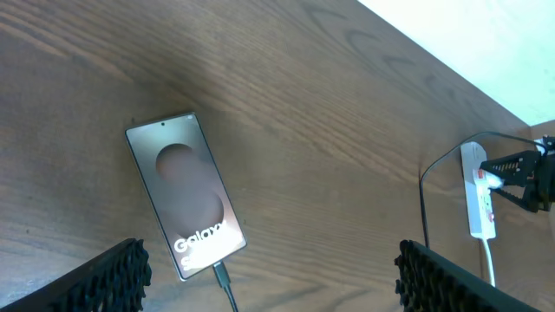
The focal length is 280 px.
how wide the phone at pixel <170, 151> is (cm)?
Approx. 7.4cm.
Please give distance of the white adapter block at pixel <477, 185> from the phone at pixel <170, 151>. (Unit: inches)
Approx. 23.9in.
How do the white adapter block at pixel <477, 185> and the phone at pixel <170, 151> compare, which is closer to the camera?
The phone.
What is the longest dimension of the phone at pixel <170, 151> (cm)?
Approx. 16.0cm.
